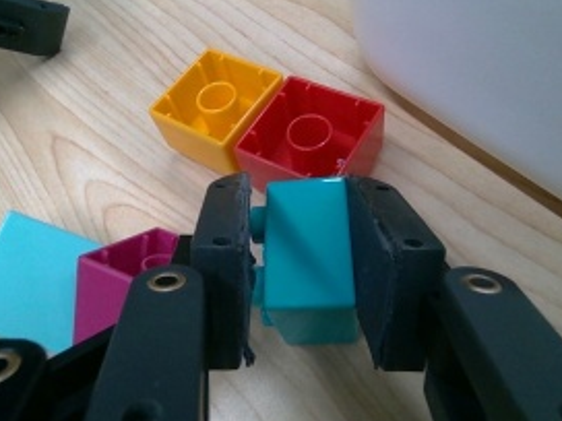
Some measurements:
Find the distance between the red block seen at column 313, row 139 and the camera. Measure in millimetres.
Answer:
about 132 mm
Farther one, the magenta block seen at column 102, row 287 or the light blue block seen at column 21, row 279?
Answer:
the light blue block
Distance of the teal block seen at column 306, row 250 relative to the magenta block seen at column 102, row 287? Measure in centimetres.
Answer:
about 4.2 cm
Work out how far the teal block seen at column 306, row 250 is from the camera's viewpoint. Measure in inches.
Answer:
about 3.6 in
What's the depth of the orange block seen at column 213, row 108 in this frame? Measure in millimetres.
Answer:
about 144 mm
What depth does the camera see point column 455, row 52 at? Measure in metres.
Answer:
about 0.110 m
